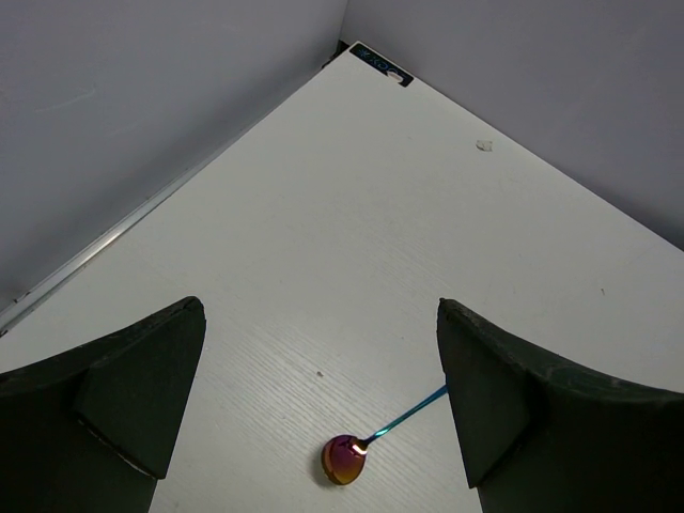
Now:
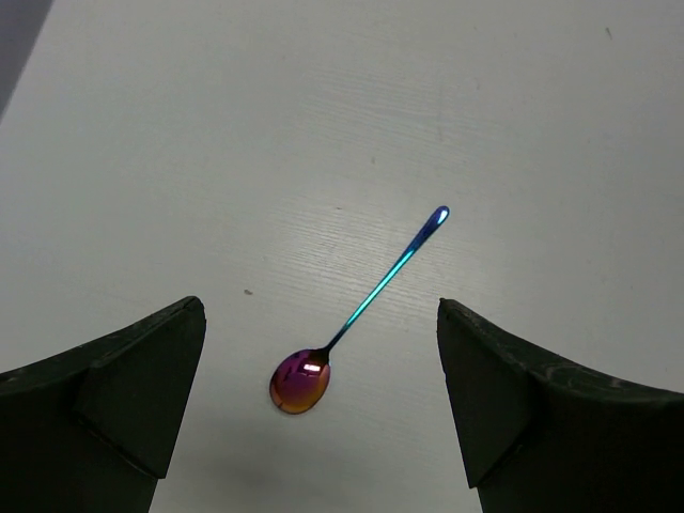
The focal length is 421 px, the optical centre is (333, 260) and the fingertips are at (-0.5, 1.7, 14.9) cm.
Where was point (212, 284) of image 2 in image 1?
[293, 358]
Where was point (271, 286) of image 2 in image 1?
[339, 377]
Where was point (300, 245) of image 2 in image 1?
[367, 354]
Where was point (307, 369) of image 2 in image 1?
[354, 449]
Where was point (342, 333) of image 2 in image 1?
[382, 433]
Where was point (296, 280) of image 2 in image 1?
[358, 379]
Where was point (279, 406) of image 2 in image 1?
[328, 473]
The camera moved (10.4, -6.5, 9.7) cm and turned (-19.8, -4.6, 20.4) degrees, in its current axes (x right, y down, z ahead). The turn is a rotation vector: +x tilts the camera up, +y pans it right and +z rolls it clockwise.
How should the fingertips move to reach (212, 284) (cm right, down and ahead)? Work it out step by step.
Match in image 1: (293, 358)
Lens distortion: small
Without the rotation = (293, 358) rotated by (19.8, 4.6, -20.4) degrees = (337, 215)
Disparity in x = 337 − 212 = 125 px
Pixels from centre = 337 − 333 = 4 px
Depth = (focal length × move right − pixels from centre × move ahead) / disparity = (421 × 10.4 − 4 × 9.7) / 125 = (4378.4 − 38.8) / 125 = 4339.6 / 125 = 34.7 cm
Right of the camera = (x − centre x) × depth / focal length = (212 − 333) × 34.7 / 421 = -10.0 cm
Down from the camera = (y − centre y) × depth / focal length = (284 − 260) × 34.7 / 421 = 2.0 cm
Offset = (right, down, depth) − fingertips = (-10.0, 2.0, 34.7) − (-0.5, 1.7, 14.9) = (-9.5, 0.3, 19.8) cm
Would the fingertips close on that exact spot? no
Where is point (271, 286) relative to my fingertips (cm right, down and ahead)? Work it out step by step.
Match in image 1: (339, 377)
Lens distortion: small
Without the rotation = (339, 377) rotated by (19.8, 4.6, -20.4) degrees = (386, 217)
Disparity in x = 386 − 271 = 115 px
Pixels from centre = 386 − 333 = 53 px
Depth = (focal length × move right − pixels from centre × move ahead) / disparity = (421 × 10.4 − 53 × 9.7) / 115 = (4378.4 − 514.1) / 115 = 3864.3 / 115 = 33.6 cm
Right of the camera = (x − centre x) × depth / focal length = (271 − 333) × 33.6 / 421 = -4.9 cm
Down from the camera = (y − centre y) × depth / focal length = (286 − 260) × 33.6 / 421 = 2.1 cm
Offset = (right, down, depth) − fingertips = (-4.9, 2.1, 33.6) − (-0.5, 1.7, 14.9) = (-4.4, 0.4, 18.7) cm
Would the fingertips close on that exact spot? no
